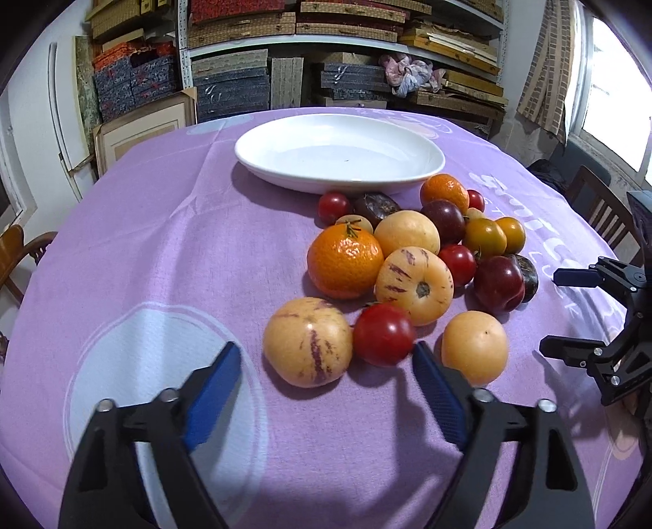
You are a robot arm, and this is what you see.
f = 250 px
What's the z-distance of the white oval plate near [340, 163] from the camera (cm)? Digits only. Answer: 28.0
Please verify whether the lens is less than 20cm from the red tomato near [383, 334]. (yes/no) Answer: Yes.
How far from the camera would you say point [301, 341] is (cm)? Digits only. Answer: 10.5
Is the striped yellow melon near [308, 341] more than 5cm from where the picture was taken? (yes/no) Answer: Yes.
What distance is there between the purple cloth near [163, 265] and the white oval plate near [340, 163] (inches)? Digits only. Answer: 8.8
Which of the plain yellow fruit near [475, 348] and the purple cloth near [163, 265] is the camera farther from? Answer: purple cloth
